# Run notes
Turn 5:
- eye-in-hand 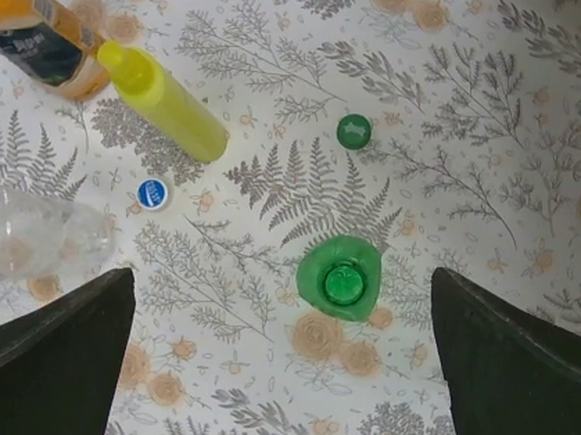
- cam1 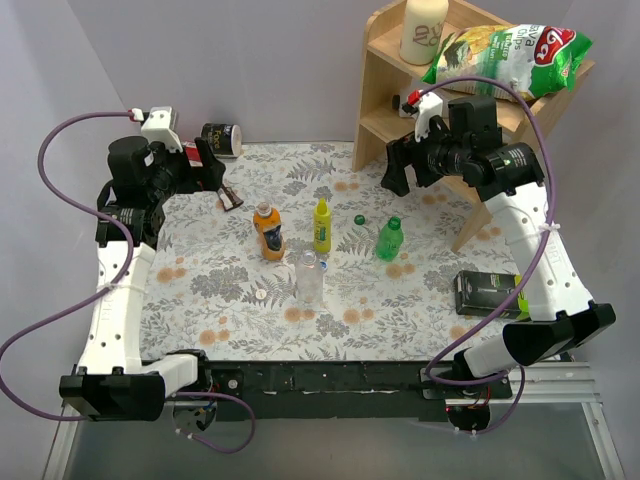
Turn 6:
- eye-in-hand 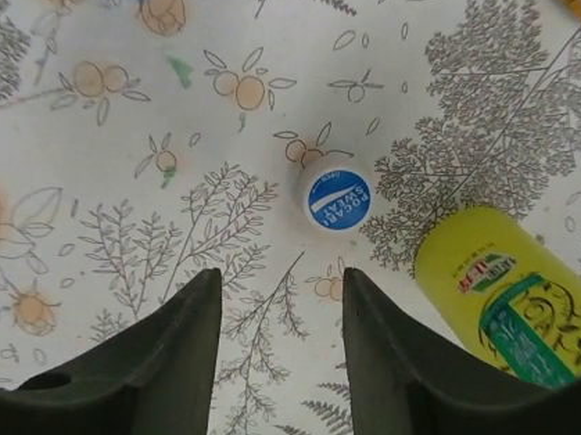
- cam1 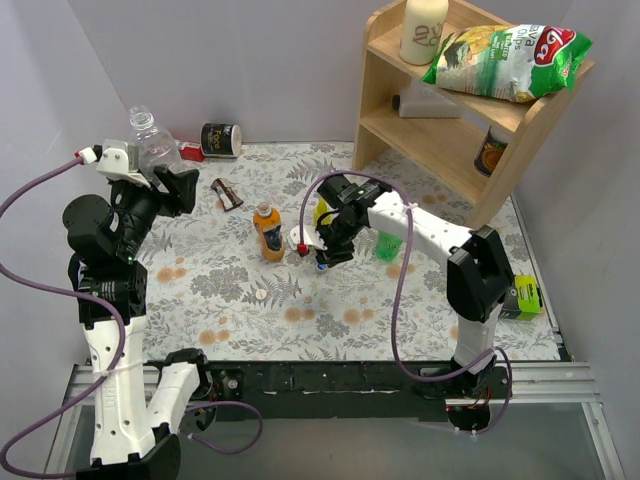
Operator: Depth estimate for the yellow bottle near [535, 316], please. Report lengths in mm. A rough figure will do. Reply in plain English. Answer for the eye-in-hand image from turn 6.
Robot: Around 163 mm.
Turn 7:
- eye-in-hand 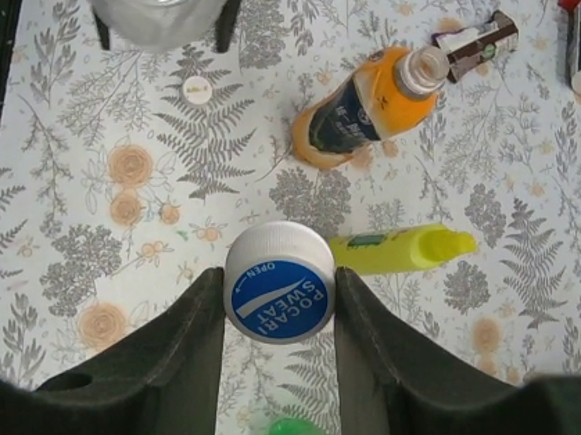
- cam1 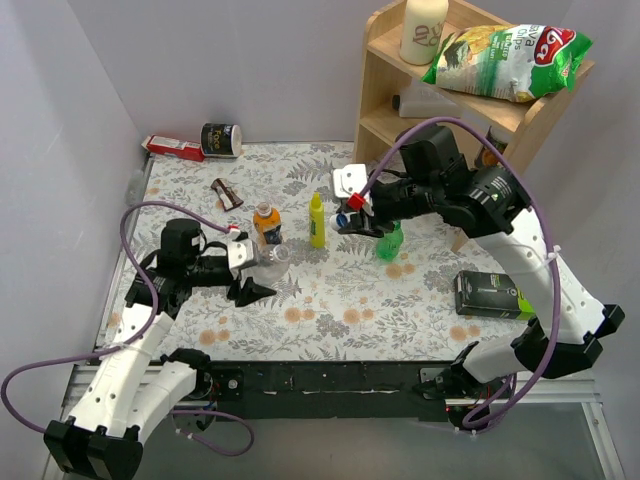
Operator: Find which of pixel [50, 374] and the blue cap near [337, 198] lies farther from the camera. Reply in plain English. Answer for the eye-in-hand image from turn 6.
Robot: I'd go with the blue cap near [337, 198].
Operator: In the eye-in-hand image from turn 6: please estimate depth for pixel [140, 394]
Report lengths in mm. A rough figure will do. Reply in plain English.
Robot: 68 mm or so.
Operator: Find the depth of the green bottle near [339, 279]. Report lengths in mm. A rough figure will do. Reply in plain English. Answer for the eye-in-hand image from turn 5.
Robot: 317 mm, roughly.
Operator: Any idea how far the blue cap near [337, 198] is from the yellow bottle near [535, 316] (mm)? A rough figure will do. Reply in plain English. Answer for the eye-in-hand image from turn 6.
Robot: Roughly 83 mm in a straight line.
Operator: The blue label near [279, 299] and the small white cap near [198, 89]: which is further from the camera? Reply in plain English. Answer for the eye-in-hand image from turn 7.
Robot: The small white cap is further.
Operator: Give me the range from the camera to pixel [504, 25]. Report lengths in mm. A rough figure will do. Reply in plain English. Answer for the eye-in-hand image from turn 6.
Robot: It's 210 mm away.
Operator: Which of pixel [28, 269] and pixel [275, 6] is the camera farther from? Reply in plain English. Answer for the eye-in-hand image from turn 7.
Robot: The farther one is pixel [275, 6].
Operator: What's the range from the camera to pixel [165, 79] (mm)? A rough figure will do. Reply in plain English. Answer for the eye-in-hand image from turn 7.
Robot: Depth: 524 mm.
